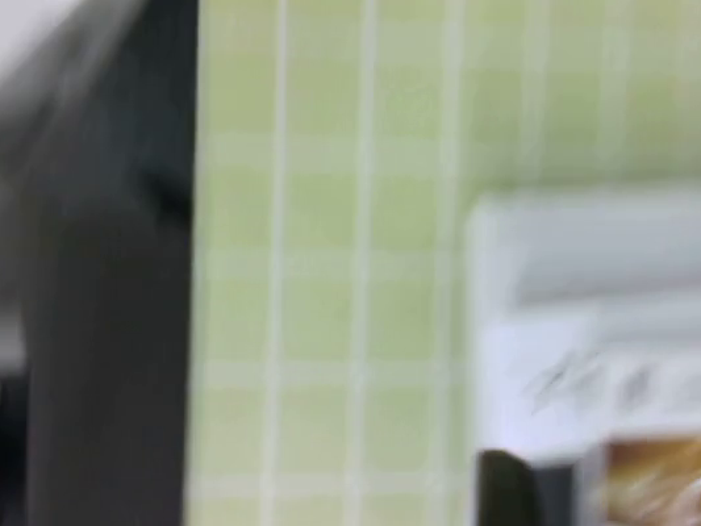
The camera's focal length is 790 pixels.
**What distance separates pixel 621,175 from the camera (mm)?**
Around 355 mm.

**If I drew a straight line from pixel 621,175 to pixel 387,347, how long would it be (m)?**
Estimated: 0.130 m.

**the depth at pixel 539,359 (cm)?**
33.0 cm.

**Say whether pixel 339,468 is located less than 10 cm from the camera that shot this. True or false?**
False

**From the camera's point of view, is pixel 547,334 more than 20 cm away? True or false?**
True

